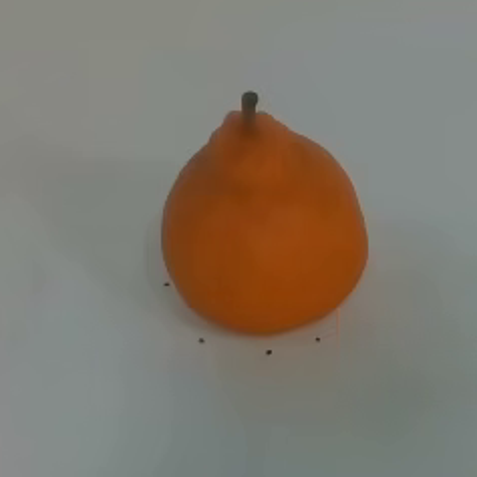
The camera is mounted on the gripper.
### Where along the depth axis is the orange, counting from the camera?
44.8 cm

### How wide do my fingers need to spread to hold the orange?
8.0 cm

